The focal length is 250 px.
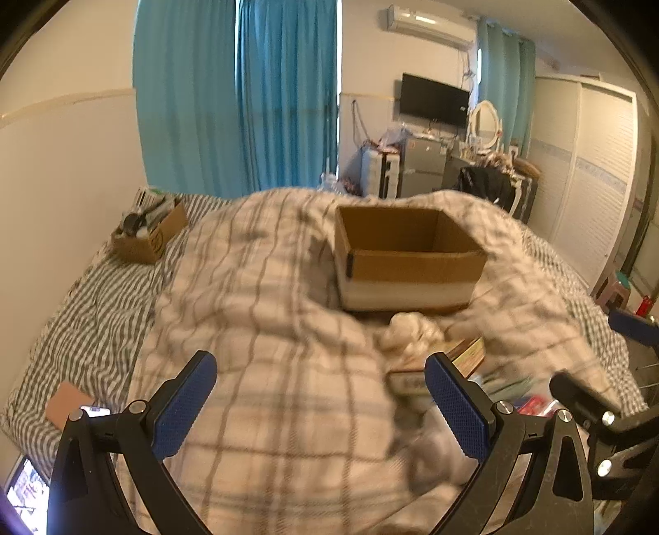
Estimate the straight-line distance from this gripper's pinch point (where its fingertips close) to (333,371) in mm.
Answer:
115

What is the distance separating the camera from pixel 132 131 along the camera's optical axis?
0.622 metres

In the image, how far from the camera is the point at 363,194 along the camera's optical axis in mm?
2171

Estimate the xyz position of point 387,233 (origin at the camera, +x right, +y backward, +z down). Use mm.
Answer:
(134, -486, -96)

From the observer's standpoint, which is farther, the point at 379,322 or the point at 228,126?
the point at 228,126

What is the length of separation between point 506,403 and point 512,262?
0.463 metres

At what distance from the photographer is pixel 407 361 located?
0.261m

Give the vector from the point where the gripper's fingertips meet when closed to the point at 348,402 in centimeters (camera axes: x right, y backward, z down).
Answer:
(2.5, -7.0, 7.0)

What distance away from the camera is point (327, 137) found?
2.187m

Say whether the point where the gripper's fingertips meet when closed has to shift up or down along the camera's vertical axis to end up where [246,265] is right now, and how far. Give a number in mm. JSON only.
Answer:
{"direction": "up", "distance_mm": 60}

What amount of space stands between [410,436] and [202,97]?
1.897 metres

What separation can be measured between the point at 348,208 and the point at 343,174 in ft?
7.060

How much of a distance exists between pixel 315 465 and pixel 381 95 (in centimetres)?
262.2

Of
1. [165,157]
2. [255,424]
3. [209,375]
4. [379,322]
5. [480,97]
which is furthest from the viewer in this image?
[480,97]

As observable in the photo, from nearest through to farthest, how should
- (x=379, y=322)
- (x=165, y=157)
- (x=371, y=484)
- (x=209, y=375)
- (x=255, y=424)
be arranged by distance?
(x=209, y=375) → (x=371, y=484) → (x=255, y=424) → (x=379, y=322) → (x=165, y=157)

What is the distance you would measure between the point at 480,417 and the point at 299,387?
0.550 ft

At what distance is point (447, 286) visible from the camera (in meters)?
0.339

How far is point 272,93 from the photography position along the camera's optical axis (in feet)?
6.188

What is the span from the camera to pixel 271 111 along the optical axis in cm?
200.2

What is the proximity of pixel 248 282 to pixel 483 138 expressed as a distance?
9.275 feet

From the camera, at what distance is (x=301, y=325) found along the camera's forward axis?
0.267 m

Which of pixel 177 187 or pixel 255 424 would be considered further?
pixel 177 187

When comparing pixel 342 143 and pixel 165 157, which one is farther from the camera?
pixel 342 143

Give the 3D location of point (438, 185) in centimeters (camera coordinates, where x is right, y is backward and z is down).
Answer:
(109.5, -203.3, -88.9)

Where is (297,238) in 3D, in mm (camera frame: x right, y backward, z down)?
(-42, -466, -81)

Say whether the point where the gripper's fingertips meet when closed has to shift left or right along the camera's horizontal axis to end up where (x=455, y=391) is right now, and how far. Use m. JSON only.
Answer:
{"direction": "right", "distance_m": 0.050}

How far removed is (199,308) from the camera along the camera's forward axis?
32.1 centimetres
